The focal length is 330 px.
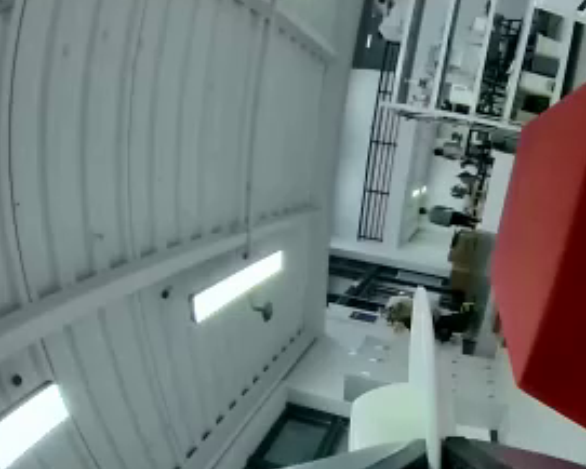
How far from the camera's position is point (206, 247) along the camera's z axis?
261.8cm

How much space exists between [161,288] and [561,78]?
402.6 cm

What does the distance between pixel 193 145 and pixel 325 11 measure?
2.45 metres

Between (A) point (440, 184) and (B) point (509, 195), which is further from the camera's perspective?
(A) point (440, 184)

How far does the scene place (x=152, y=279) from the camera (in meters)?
2.21

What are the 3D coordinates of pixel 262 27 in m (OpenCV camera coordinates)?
(-0.387, -1.840, 2.921)

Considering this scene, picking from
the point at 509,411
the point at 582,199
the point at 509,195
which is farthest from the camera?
the point at 509,411

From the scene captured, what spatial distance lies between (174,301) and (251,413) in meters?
1.64

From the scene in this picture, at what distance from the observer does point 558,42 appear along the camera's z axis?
2.39m

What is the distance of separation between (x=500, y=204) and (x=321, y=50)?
10.370 feet

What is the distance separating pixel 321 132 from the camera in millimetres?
4361

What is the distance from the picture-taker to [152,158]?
2.31m

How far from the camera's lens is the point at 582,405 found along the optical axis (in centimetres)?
38.4

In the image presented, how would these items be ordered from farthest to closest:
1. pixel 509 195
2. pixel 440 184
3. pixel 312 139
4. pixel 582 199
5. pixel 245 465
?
1. pixel 440 184
2. pixel 312 139
3. pixel 245 465
4. pixel 509 195
5. pixel 582 199

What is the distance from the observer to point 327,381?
12.938ft

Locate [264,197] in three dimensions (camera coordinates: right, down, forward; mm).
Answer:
(-295, -380, 3617)

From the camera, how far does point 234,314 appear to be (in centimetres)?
342.4

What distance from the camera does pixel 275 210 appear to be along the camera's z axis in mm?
3866

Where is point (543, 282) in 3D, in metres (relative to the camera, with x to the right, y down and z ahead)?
(0.427, 0.075, 0.446)

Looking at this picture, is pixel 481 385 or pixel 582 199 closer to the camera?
pixel 582 199

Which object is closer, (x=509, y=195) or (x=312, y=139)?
(x=509, y=195)

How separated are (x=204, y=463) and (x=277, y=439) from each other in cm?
104.5

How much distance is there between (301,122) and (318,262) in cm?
187.5
